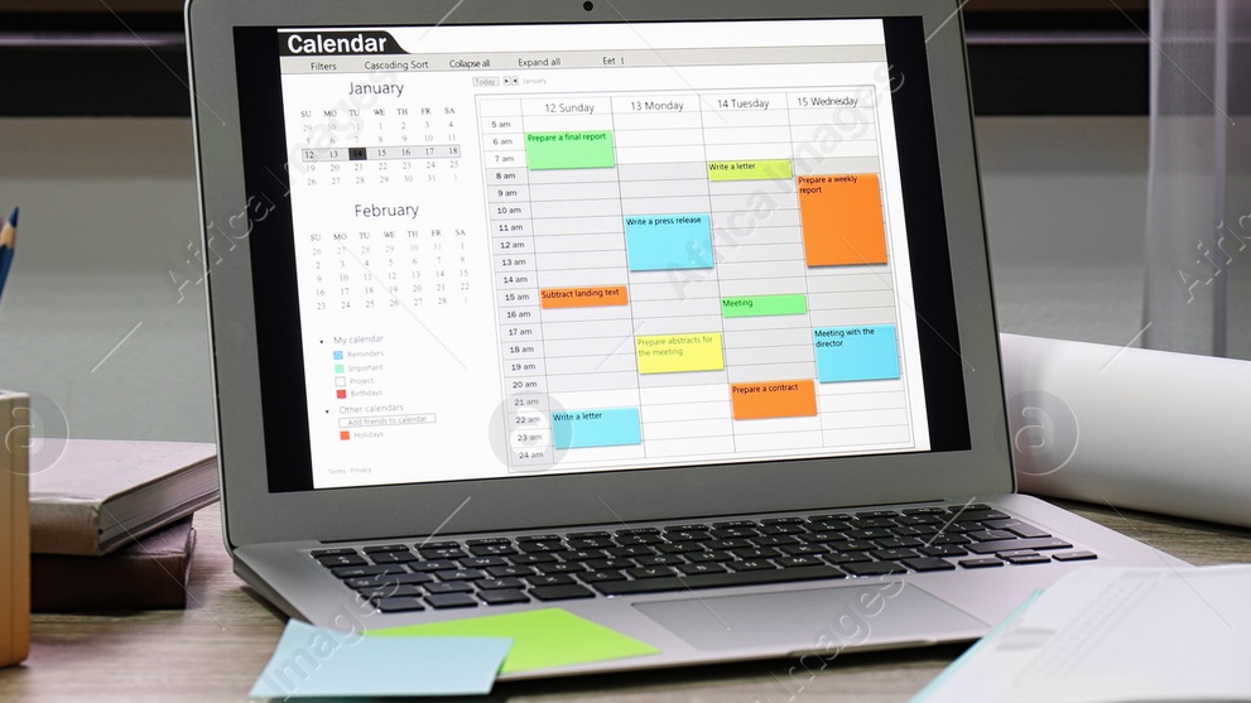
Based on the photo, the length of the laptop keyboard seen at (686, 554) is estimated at two hundred eighty millimetres.
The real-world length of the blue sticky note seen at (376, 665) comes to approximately seventy-five millimetres.
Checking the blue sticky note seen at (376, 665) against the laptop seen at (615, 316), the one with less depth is the blue sticky note.
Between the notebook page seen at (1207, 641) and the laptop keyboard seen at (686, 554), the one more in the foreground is the notebook page.
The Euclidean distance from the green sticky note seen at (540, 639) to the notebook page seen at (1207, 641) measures two hundred sixteen millimetres.
